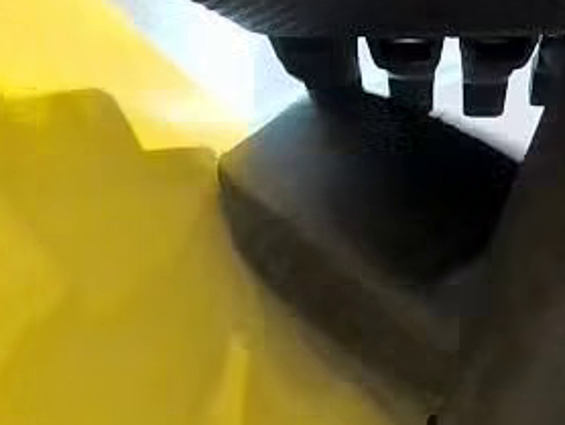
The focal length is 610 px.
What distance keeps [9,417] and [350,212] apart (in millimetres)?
62

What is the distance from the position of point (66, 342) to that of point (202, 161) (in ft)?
0.18

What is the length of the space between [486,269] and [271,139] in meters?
0.07

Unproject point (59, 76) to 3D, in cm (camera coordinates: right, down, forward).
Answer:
(-4.6, -3.0, 14.7)

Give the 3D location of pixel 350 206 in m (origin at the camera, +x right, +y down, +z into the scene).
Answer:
(0.012, -0.001, 0.113)

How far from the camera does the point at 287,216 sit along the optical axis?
12.2cm

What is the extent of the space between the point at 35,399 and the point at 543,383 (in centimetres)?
8.8

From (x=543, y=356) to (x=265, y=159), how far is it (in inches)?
3.29

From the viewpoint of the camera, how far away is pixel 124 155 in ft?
0.49

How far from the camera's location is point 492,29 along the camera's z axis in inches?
3.08

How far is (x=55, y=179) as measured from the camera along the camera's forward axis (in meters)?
0.14

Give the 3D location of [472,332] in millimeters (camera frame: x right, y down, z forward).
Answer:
(23, 15, 75)

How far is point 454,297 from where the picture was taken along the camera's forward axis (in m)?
0.09

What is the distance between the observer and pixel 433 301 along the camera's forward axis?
94 millimetres

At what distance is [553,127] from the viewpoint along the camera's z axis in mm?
58

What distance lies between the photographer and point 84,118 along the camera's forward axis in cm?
14.6

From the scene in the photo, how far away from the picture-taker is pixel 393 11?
7.7 centimetres
